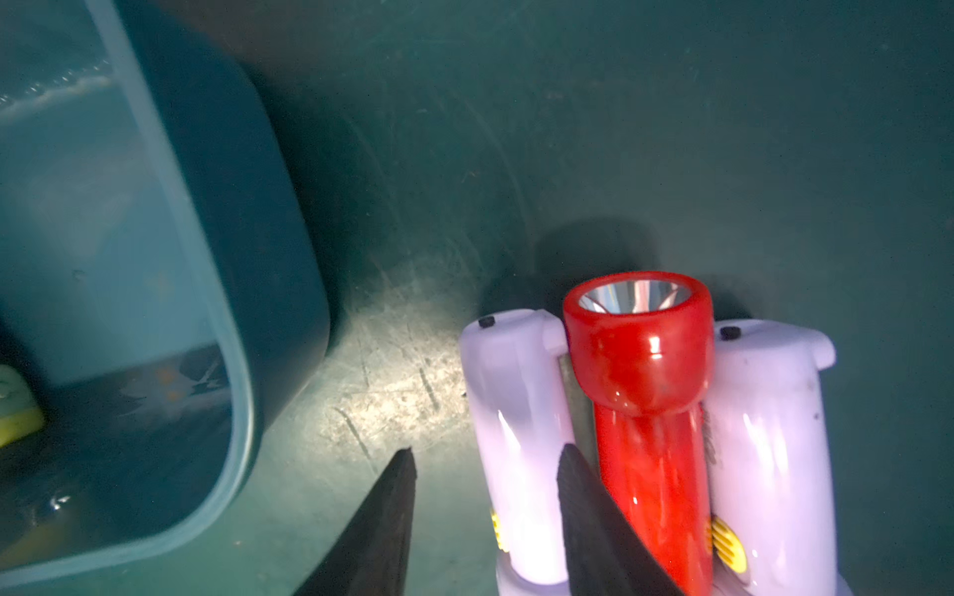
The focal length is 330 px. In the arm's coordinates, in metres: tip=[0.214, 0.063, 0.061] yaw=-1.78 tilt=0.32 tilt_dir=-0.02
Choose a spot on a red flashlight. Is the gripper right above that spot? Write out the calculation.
Red flashlight: at (637, 317)
Where the gripper would land: (482, 417)
Gap right in the image ~ 0.047 m
Gap up in the image ~ 0.040 m
Image right, in the arm's axes = (cos(yaw), sin(yaw)) = (cos(-1.78), sin(-1.78)) = (-0.208, -0.978)
Image up, in the arm's axes = (-sin(yaw), cos(yaw)) = (0.978, -0.208)
Move = gap right * image right + gap up * image up = 0.047 * (-0.208, -0.978) + 0.040 * (0.978, -0.208) = (0.029, -0.054) m
Goal = tip + move = (0.214, 0.063) + (0.029, -0.054) = (0.243, 0.009) m
Length of the move = sqrt(0.029**2 + (-0.054)**2) = 0.061 m
Lined up (within 0.02 m)? 0.061 >= 0.02, so no
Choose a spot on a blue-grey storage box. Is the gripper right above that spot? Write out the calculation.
Blue-grey storage box: at (164, 307)
Where the gripper would land: (482, 417)
Gap right in the image ~ -0.147 m
Gap up in the image ~ 0.030 m
Image right, in the arm's axes = (cos(yaw), sin(yaw)) = (cos(-1.78), sin(-1.78)) = (-0.208, -0.978)
Image up, in the arm's axes = (-sin(yaw), cos(yaw)) = (0.978, -0.208)
Move = gap right * image right + gap up * image up = -0.147 * (-0.208, -0.978) + 0.030 * (0.978, -0.208) = (0.060, 0.138) m
Goal = tip + move = (0.214, 0.063) + (0.060, 0.138) = (0.274, 0.201) m
Length of the move = sqrt(0.060**2 + 0.138**2) = 0.150 m
Lined up (within 0.02 m)? 0.150 >= 0.02, so no
